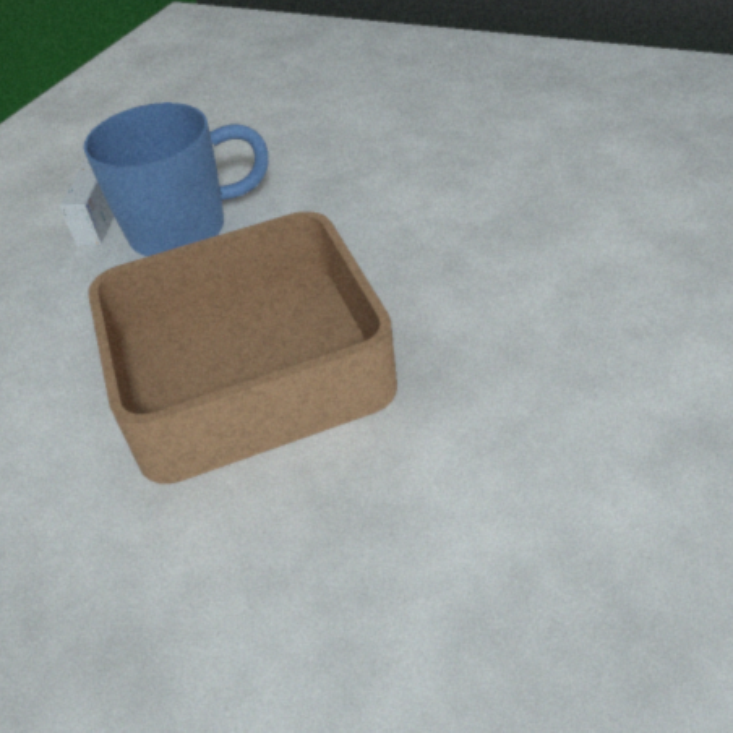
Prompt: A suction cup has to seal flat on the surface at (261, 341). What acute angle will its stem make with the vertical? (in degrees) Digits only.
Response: 0

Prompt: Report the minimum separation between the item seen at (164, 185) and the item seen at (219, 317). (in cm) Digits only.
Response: 5.5

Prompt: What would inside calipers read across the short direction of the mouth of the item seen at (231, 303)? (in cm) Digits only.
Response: 11.9

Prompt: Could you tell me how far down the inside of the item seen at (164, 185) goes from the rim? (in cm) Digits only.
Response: 7.2

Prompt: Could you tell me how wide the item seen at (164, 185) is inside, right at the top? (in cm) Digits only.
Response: 7.8

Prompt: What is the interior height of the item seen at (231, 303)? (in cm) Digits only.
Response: 4.3

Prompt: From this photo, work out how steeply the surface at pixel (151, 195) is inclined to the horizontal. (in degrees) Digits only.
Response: 87

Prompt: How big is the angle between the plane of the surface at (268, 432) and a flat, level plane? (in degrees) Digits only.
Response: 90

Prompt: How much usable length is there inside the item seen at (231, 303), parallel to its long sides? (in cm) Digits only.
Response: 13.5

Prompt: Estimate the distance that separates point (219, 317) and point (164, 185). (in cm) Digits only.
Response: 9.3

